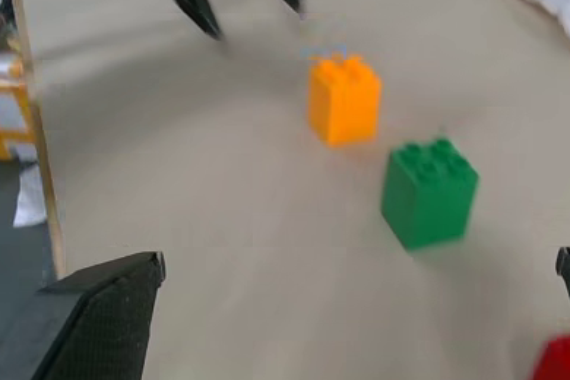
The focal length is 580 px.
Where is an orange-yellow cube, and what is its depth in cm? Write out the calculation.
Pixel: (344, 85)
Endpoints: (344, 60), (344, 143)
Size in pixels = 143 - 60 = 83 px
Actual size ~ 5.0 cm
Depth = focal length * actual size / size in pixels = 580 * 5.0 / 83 = 34.9 cm
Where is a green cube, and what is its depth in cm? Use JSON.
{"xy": [428, 190], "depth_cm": 25.6}
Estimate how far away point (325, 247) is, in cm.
28.8
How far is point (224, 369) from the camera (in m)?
0.23
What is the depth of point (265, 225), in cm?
30.0
